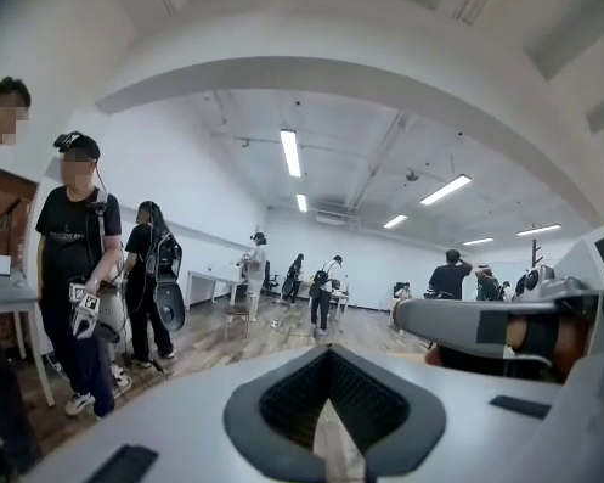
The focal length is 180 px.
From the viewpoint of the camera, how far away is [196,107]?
7.595ft

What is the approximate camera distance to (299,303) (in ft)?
18.923

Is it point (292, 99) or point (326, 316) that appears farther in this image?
point (326, 316)

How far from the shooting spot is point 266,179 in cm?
483.5

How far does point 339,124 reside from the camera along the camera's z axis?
2.572 m

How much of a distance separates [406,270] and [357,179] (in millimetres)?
3657

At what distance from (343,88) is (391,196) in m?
4.212

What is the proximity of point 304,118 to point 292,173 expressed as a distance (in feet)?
3.716

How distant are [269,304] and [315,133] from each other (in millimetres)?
4330

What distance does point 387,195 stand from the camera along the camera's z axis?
4.377 meters

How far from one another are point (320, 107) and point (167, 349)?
358.8cm

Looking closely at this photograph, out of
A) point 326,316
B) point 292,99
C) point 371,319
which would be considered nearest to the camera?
point 292,99

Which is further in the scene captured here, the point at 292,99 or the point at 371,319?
the point at 371,319

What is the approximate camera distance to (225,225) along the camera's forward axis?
424.5cm

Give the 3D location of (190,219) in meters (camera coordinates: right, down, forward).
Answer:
(-1.953, -0.399, 3.015)

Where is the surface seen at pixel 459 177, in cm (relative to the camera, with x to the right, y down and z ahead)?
(217.2, -96.6, 195.5)

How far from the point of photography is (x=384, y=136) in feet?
8.440

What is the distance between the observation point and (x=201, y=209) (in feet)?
10.677

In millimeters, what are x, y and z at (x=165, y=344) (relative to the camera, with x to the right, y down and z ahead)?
(-1532, 1086, 1624)

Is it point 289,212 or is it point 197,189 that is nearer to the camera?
point 197,189

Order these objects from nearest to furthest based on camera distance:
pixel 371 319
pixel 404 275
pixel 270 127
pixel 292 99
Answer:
pixel 292 99
pixel 270 127
pixel 371 319
pixel 404 275

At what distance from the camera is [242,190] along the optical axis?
4.588 m

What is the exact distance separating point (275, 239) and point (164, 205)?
4203mm
